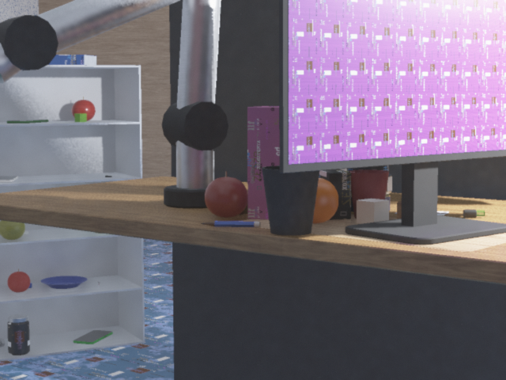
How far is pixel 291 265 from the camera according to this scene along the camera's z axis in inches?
91.19

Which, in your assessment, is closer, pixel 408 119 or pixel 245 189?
pixel 408 119

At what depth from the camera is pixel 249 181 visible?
5.425 feet

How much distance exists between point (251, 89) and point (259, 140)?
72.5 cm

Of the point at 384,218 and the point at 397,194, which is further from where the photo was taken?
the point at 397,194

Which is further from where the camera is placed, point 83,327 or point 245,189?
point 83,327

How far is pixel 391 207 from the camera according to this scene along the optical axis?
71.81 inches

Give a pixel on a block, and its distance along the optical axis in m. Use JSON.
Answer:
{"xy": [371, 210], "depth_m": 1.579}

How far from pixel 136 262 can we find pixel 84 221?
1624mm

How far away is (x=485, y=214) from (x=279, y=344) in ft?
2.759

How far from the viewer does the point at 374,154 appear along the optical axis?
4.607 ft

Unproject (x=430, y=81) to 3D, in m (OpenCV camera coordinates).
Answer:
(0.267, -0.164, 1.470)

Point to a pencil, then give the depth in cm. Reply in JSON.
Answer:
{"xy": [233, 224], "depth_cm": 155.7}

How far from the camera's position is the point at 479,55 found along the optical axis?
1.540 metres

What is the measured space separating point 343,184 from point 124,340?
187.1 centimetres

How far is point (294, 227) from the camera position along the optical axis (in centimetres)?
146.7

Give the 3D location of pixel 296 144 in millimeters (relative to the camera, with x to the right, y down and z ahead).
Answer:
(58, -61, 1306)

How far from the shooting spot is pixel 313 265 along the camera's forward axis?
227.6cm

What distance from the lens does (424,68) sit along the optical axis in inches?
57.42
